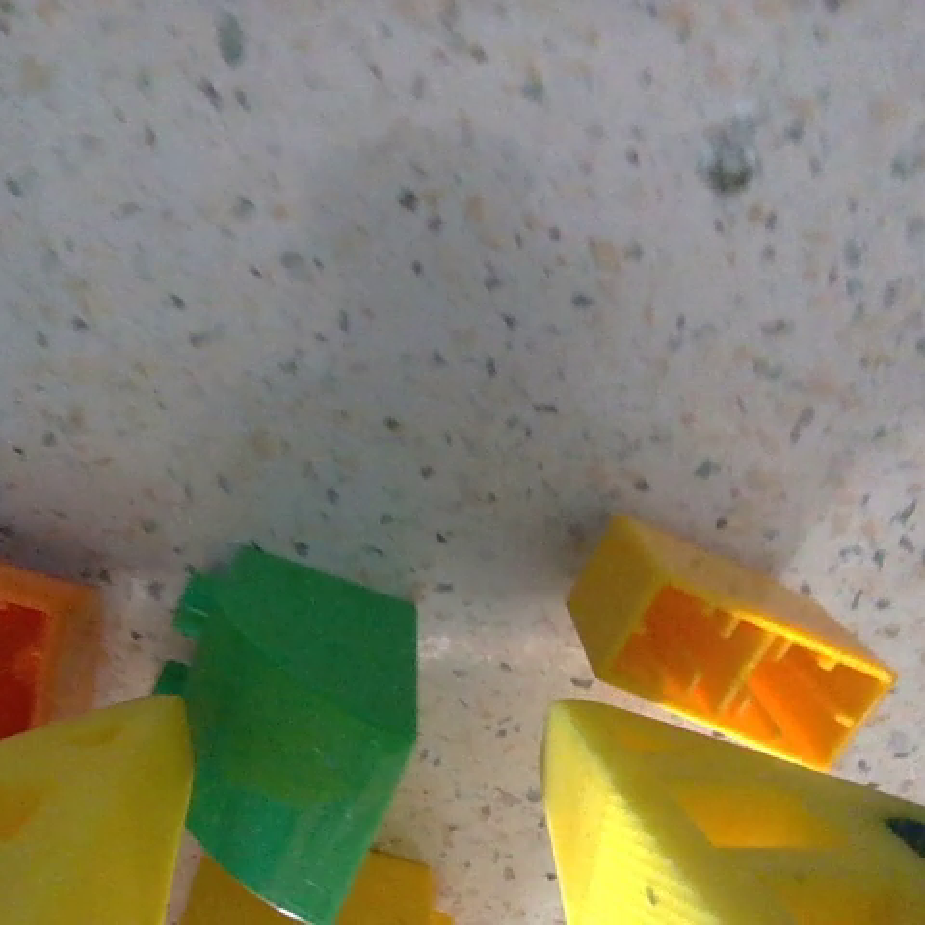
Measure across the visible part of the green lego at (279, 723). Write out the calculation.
True span ≈ 4.0 cm
Endpoints: (227, 869), (332, 577)
Apparent span = √((332 − 227)² + (869 − 577)²) = 310 px
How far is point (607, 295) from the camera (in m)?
0.098
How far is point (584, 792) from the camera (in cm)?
7.7
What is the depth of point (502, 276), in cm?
9.9
